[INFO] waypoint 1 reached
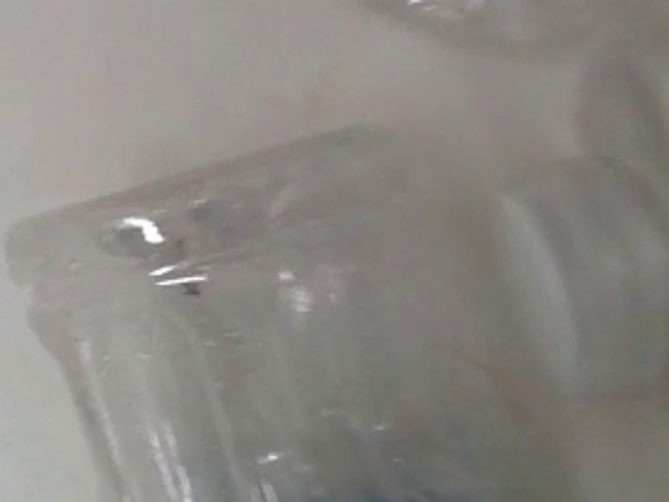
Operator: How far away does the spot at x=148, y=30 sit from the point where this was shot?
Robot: approximately 19.4 centimetres
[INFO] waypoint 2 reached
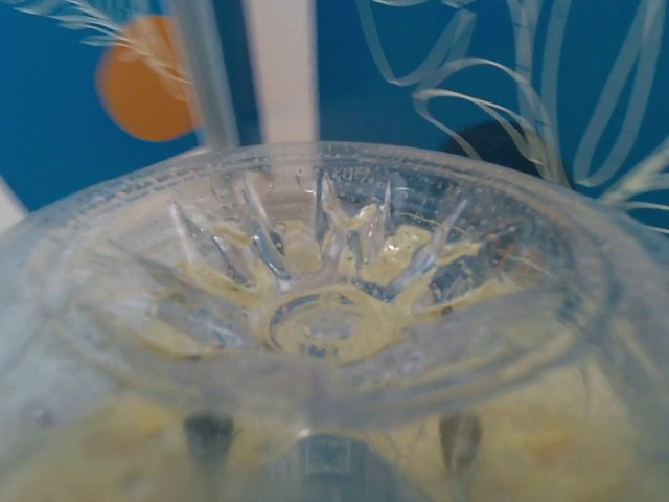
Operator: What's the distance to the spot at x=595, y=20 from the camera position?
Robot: approximately 17.7 centimetres
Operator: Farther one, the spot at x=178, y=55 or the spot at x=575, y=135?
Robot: the spot at x=178, y=55
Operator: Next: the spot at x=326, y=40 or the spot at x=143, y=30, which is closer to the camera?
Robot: the spot at x=326, y=40
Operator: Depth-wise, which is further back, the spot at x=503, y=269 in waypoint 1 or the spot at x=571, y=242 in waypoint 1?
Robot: the spot at x=503, y=269 in waypoint 1
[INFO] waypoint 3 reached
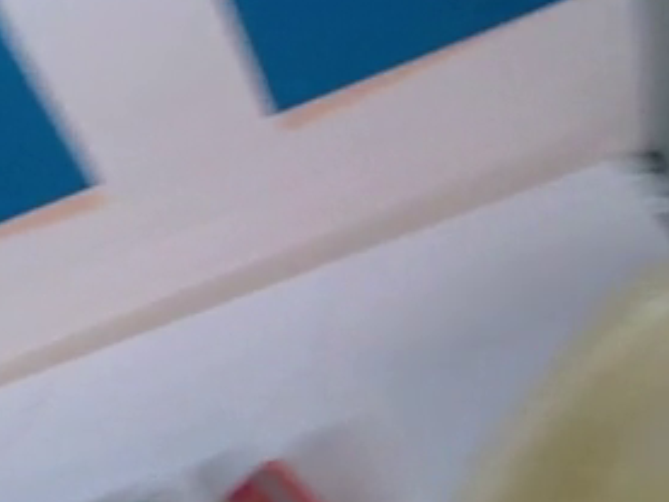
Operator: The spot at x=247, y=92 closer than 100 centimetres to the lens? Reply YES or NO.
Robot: YES
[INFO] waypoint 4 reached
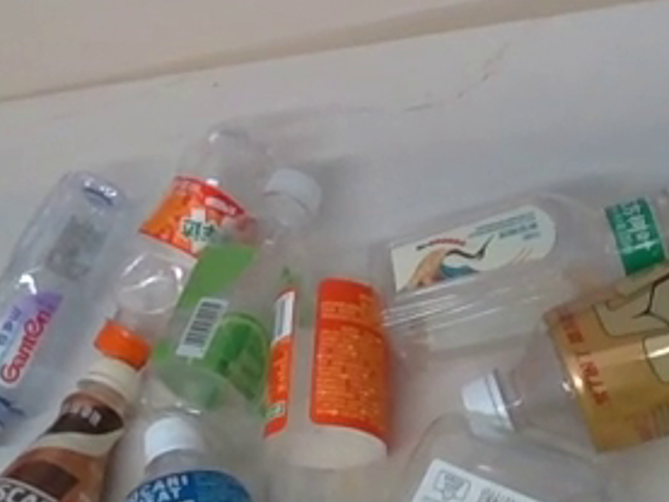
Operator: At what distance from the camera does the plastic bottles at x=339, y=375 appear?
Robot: approximately 43.5 centimetres
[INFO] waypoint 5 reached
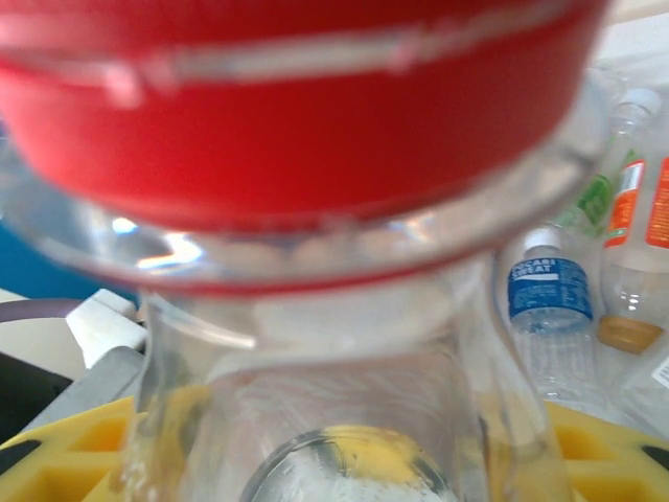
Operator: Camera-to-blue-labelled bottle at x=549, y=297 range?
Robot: approximately 32.3 centimetres
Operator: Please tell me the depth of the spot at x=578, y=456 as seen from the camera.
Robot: approximately 6.3 centimetres
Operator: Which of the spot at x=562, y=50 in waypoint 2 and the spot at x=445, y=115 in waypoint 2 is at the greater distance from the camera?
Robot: the spot at x=445, y=115 in waypoint 2
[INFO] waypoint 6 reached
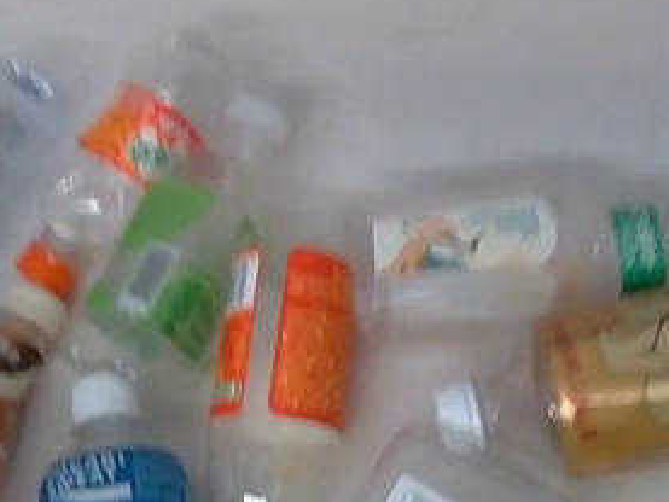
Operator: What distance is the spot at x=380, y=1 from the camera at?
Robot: approximately 54.9 centimetres
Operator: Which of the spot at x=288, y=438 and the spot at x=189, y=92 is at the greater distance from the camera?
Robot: the spot at x=189, y=92
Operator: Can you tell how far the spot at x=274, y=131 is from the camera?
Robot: approximately 48.9 centimetres
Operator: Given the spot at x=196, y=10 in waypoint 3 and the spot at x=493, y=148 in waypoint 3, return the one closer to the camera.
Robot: the spot at x=196, y=10 in waypoint 3
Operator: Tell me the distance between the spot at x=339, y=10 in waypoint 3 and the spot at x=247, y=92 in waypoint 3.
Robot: approximately 7.9 centimetres
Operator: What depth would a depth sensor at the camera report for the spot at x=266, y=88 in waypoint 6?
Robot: approximately 53.6 centimetres
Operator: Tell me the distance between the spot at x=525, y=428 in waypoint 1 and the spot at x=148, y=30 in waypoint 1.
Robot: approximately 11.2 centimetres
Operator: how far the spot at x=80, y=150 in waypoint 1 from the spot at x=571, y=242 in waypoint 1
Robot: approximately 9.9 centimetres
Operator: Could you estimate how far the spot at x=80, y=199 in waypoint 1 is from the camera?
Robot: approximately 19.2 centimetres
